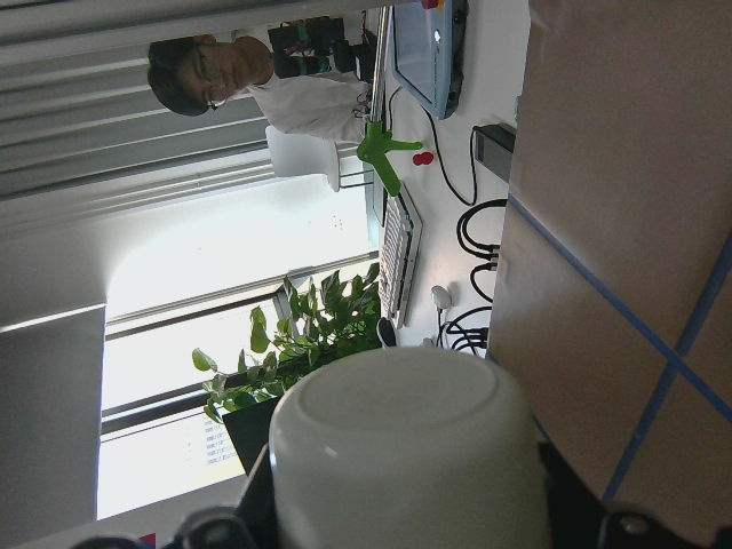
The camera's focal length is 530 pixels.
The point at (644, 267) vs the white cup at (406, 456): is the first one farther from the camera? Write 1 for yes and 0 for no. 1
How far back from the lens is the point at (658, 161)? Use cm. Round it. I'd say 36 centimeters.
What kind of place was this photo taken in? It was taken in an indoor workspace with bright windows.
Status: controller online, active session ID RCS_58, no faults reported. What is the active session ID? RCS_58
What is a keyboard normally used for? Typing on a computer
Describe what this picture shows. A pale, rounded cup-like object fills the foreground of a sideways view, with a leafy plant, a keyboard, cables and a person wearing glasses beyond it.
